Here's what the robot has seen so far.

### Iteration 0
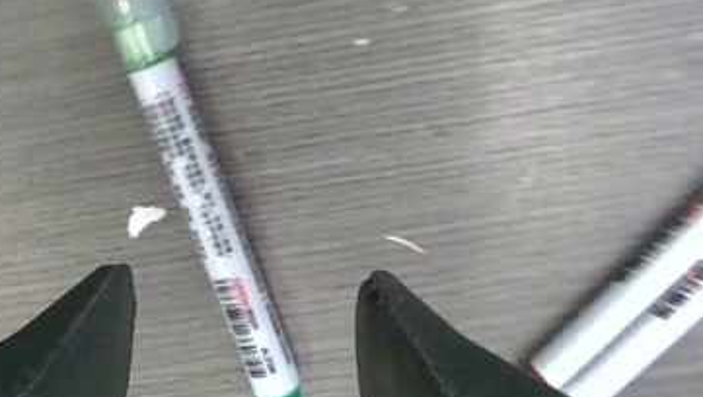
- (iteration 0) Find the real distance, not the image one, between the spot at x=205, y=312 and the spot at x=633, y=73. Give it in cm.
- roughly 11.9 cm

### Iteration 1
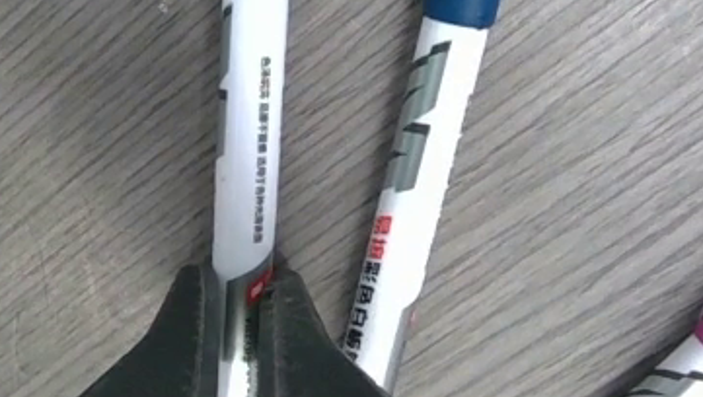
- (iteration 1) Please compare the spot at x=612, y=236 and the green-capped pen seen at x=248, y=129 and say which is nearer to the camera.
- That would be the green-capped pen seen at x=248, y=129.

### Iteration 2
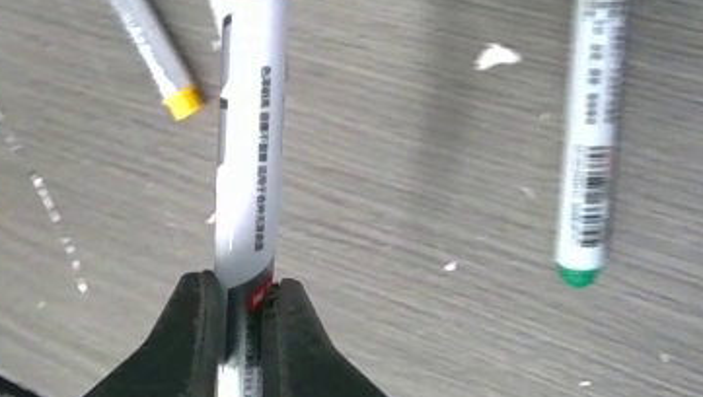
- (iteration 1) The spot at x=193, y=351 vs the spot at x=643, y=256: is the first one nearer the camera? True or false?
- True.
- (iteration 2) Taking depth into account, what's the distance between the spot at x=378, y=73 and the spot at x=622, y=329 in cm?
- It's about 9.6 cm.

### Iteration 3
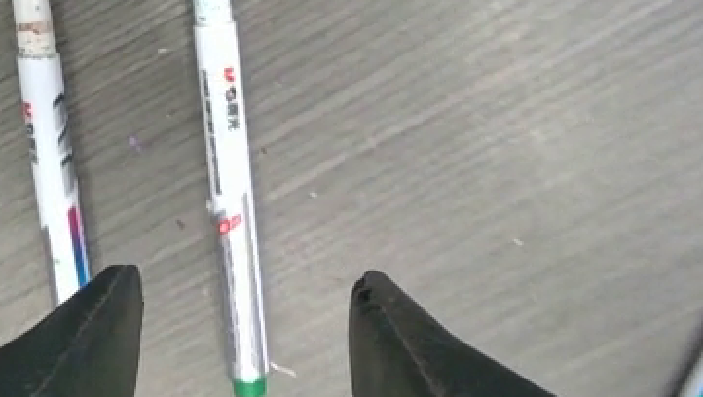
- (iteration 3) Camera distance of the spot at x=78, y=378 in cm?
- Roughly 9.6 cm.
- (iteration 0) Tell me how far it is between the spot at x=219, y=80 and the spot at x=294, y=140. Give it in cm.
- Looks like 2.3 cm.
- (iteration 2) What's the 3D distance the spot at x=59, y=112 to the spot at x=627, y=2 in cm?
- Around 18.5 cm, point to point.
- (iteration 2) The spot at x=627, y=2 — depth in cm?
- About 20.1 cm from the camera.
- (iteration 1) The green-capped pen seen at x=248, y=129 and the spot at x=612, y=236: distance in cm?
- It's about 6.7 cm.
